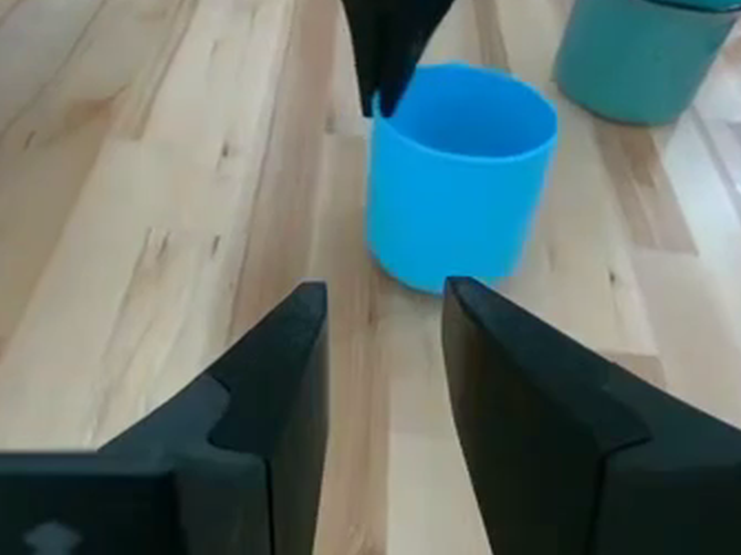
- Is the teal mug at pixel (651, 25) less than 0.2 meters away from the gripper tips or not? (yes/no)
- No.
